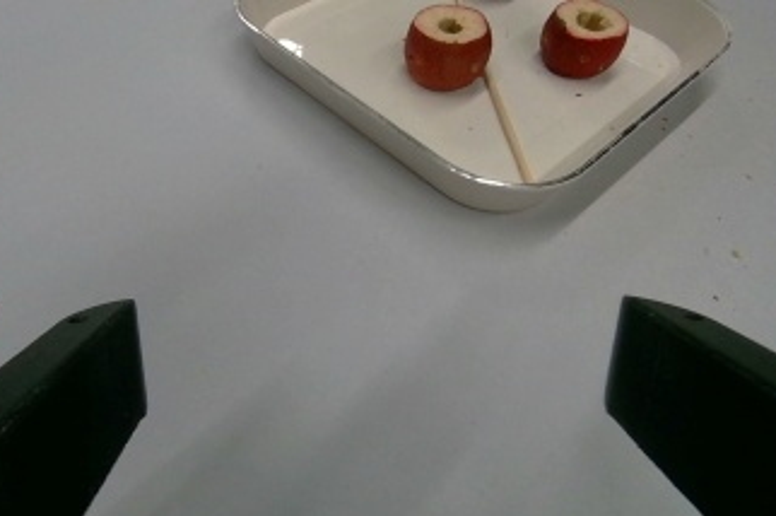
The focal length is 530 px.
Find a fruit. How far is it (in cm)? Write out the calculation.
Pixel: (449, 47)
Edge pixels: (406, 48), (490, 48)
Size in the image = 490 - 406 = 84 px
Real size ≈ 3.0 cm
Depth = focal length * real size / size in the image = 530 * 3.0 / 84 = 18.9 cm
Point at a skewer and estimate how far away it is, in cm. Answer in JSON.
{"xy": [507, 121], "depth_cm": 18.5}
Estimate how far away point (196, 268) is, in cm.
15.3
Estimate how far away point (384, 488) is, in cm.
12.1
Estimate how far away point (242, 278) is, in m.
0.152
